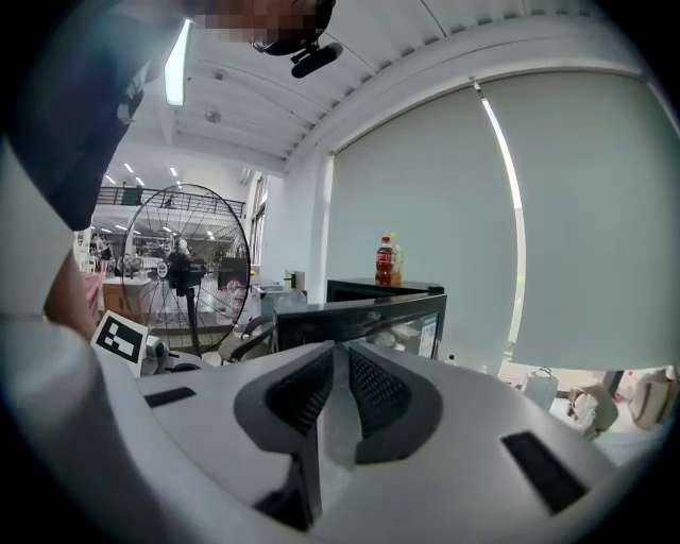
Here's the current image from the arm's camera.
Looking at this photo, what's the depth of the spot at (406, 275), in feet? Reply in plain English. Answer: 3.8 ft.
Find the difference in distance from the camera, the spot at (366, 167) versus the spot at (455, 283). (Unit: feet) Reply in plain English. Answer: The spot at (366, 167) sits 1.9 ft further back.
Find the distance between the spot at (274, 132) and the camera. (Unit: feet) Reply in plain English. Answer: 6.0 ft from the camera.
